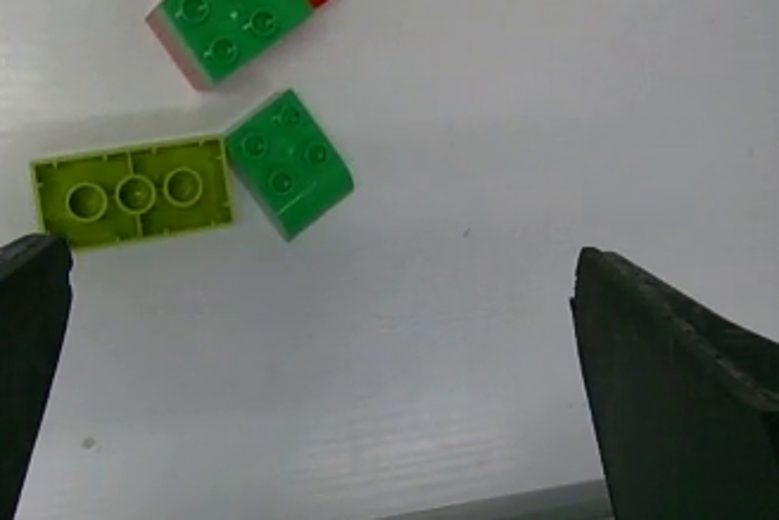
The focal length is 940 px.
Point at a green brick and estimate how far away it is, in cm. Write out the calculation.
Location: (290, 157)
Endpoints: (252, 116), (325, 213)
Size in pixels = sqrt((325 - 252)^2 + (213 - 116)^2) = 121 px
Actual size: about 4.5 cm
Distance = focal length * actual size / size in pixels = 940 * 4.5 / 121 = 35.0 cm
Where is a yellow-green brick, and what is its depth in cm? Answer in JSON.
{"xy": [129, 195], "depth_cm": 31.7}
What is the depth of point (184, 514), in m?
0.337
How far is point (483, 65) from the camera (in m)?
0.374
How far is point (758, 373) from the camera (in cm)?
9.0
